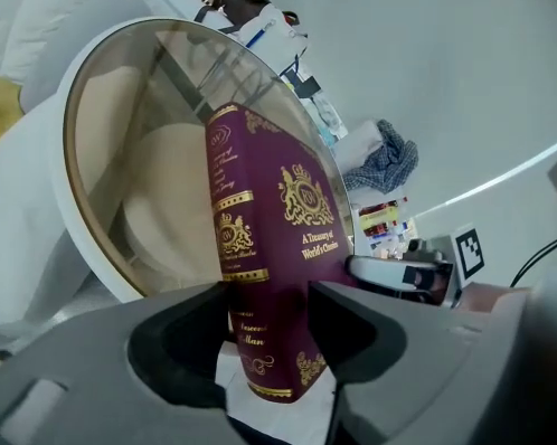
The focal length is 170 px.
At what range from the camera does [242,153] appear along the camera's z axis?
0.335 ft

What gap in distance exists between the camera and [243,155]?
102mm

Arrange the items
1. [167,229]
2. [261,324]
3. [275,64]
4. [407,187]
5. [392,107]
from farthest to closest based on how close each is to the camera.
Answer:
[407,187] > [392,107] > [275,64] > [167,229] > [261,324]

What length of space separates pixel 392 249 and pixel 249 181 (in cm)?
94.4

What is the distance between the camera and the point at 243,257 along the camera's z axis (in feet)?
0.324

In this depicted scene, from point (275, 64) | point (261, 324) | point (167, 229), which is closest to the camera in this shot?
point (261, 324)

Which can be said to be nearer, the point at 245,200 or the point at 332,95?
the point at 245,200

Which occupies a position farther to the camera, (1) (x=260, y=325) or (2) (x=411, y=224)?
(2) (x=411, y=224)

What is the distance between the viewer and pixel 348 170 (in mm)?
624

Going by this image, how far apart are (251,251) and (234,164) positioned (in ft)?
0.180

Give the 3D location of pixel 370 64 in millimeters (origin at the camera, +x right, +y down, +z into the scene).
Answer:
(394, -642, 470)

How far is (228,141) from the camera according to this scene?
10.2 centimetres

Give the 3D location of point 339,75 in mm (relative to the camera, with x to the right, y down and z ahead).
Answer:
(272, -627, 546)

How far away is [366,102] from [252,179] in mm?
792

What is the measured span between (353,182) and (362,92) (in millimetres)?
411

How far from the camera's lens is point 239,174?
0.101 m

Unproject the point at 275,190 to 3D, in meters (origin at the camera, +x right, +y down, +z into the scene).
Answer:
(-0.002, -0.022, 0.114)

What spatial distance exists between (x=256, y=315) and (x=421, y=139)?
91.4 centimetres

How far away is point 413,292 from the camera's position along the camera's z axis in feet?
0.499

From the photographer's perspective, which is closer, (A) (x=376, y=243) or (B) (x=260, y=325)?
(B) (x=260, y=325)

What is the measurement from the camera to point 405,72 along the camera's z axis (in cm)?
43.4

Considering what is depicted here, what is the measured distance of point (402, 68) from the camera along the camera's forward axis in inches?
16.99

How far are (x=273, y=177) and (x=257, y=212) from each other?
32 millimetres
